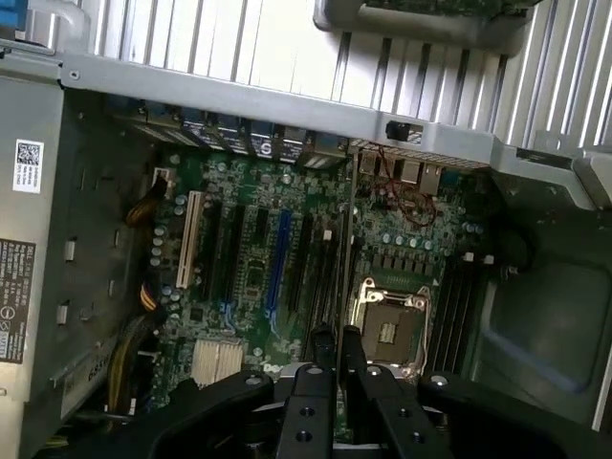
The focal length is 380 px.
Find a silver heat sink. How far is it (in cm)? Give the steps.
Position in the image: (217, 360)
Edge pixels: (192, 361), (243, 361)
Size in the image = 243 - 192 = 51 px
Physical size ≈ 4.6 cm
Depth = focal length × physical size / size in the image = 380 × 4.6 / 51 = 34.3 cm
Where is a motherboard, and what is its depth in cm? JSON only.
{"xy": [249, 191], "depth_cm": 34.4}
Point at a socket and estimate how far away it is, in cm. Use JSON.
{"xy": [390, 330], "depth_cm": 36.6}
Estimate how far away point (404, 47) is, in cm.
36.2
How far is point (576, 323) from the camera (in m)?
0.257
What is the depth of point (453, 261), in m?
0.363
